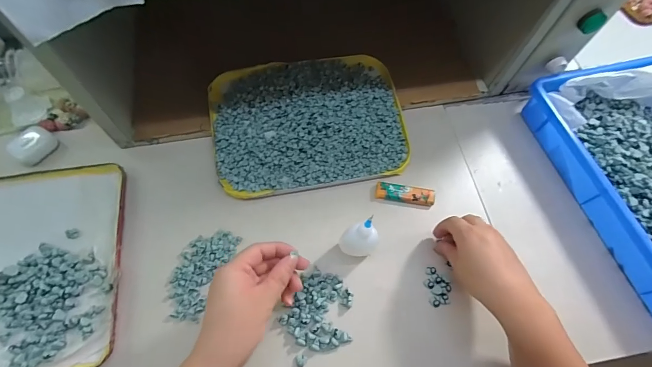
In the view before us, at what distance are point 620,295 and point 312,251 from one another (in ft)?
1.299

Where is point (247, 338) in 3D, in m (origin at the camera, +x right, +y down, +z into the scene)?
(-0.068, 0.133, 0.283)

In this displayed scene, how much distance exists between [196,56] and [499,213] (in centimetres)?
50.8

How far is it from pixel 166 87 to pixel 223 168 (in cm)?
17.0

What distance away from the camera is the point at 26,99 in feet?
1.557

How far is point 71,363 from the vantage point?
0.349 m

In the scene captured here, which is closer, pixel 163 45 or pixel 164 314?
pixel 164 314

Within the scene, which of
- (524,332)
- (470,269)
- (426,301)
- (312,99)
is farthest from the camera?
(312,99)

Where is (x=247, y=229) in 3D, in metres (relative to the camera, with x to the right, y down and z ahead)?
(-0.102, 0.060, 0.425)

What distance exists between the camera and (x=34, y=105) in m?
0.488

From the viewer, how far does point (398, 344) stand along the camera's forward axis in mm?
370

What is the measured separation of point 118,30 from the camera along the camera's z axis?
0.500 meters

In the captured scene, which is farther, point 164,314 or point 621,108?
point 621,108

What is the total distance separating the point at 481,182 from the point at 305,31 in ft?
1.263

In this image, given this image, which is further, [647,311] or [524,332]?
[647,311]

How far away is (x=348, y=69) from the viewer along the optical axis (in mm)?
516

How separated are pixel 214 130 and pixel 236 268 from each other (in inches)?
9.41

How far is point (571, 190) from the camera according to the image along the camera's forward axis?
0.474 meters

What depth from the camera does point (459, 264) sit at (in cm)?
36.4

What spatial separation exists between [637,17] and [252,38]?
75.1 cm

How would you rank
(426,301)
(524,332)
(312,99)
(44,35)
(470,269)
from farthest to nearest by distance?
(312,99), (426,301), (470,269), (524,332), (44,35)

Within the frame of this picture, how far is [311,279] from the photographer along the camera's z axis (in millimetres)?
397

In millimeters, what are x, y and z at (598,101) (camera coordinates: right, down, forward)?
(441, -134, 534)
